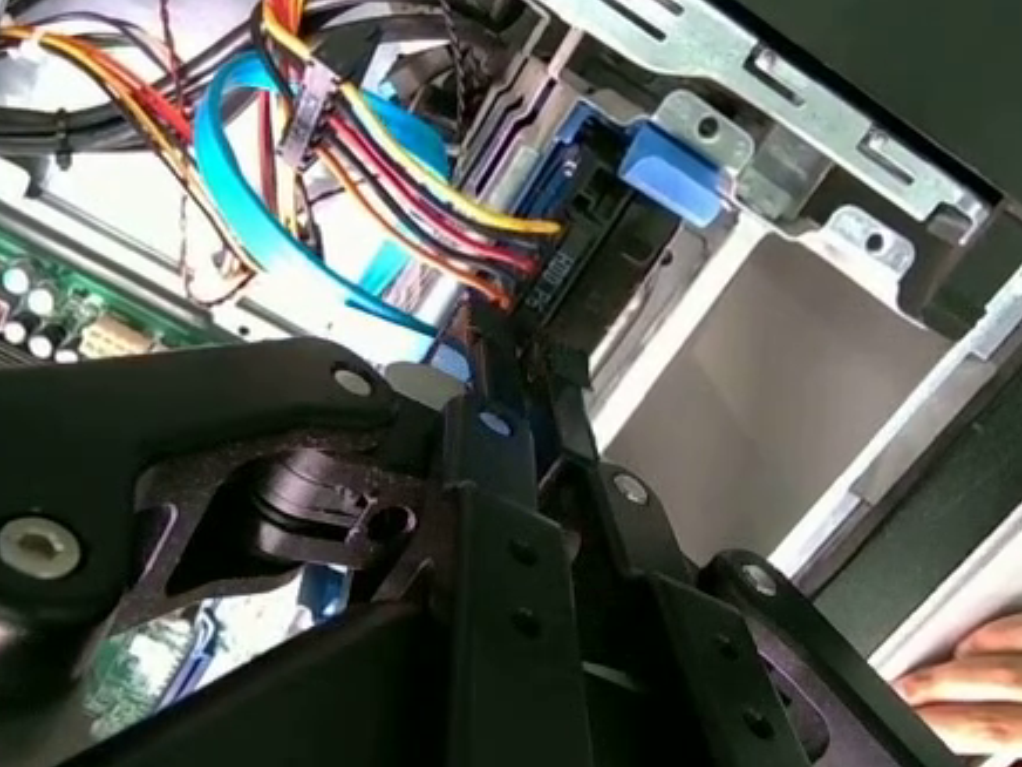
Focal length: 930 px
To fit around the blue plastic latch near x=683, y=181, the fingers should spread 1.0cm.
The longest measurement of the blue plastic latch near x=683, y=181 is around 1.8cm.
